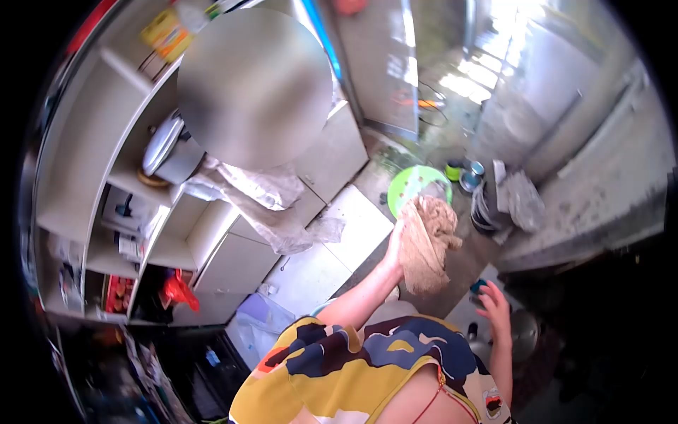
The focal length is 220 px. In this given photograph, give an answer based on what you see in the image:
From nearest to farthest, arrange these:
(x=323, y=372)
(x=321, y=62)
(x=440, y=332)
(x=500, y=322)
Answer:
(x=323, y=372) → (x=440, y=332) → (x=500, y=322) → (x=321, y=62)

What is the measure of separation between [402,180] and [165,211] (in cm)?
114.3

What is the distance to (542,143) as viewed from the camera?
82.0 cm

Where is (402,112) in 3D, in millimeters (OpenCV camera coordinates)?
(367, -779, 1380)

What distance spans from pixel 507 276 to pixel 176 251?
6.569ft

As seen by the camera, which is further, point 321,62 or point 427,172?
point 427,172

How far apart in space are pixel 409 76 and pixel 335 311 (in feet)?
4.031

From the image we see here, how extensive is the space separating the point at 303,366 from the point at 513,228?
148.3cm

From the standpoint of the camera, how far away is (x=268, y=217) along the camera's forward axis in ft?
3.451

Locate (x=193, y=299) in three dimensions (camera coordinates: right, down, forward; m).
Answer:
(-0.887, 0.439, 0.927)

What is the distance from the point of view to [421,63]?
5.797 ft

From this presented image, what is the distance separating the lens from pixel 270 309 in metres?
1.557

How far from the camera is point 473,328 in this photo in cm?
105.1

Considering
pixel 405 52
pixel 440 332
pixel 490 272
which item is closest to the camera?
pixel 440 332

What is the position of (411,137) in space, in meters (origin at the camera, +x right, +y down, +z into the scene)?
(0.472, -0.655, 1.554)

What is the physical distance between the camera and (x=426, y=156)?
153.6 cm

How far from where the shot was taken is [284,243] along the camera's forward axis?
119.4cm

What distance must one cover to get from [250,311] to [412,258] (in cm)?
167.8

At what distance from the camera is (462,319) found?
3.660ft

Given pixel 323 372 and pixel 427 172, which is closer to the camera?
pixel 323 372

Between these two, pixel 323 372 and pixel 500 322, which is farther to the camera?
pixel 500 322

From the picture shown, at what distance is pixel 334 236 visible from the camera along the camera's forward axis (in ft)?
5.236

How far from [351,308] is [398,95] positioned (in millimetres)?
1858
